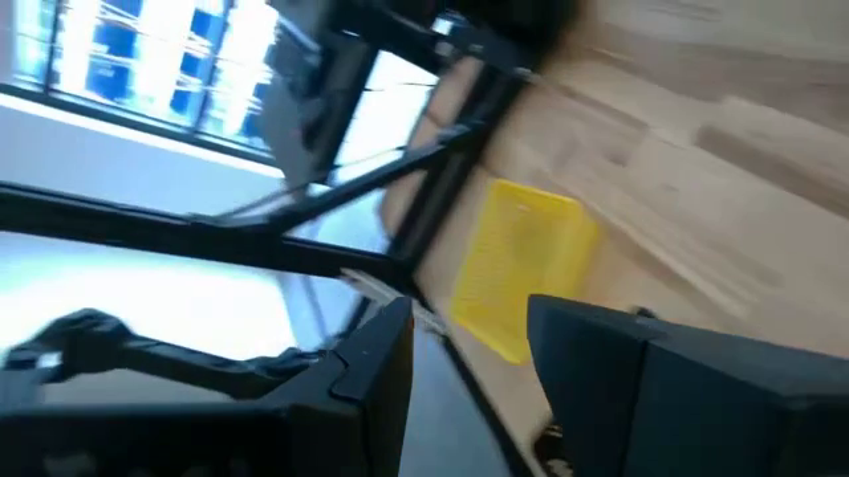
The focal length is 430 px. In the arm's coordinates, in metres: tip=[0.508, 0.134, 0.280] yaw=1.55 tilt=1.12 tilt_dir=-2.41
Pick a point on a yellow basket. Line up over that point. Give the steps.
Yellow basket: at (535, 240)
Going straight down, the gripper lands at: (829, 365)
Offset right in the picture: about -0.200 m
Offset up in the picture: about 0.137 m
Picture right, in the arm's axes = (cos(yaw), sin(yaw)) = (cos(1.55), sin(1.55)) = (0.021, 1.000)
Picture up, in the arm's axes = (-sin(yaw), cos(yaw)) = (-1.000, 0.021)
Move = offset right * picture right + offset up * picture up = -0.200 * (0.021, 1.000) + 0.137 * (-1.000, 0.021) = (-0.141, -0.197) m
New position = tip + move = (0.508, 0.134) + (-0.141, -0.197) = (0.367, -0.063) m
Distance to move = sqrt((-0.141)^2 + (-0.197)^2) = 0.242 m
Lined up to begin with (within 0.02 m)? 0.242 >= 0.02, so no
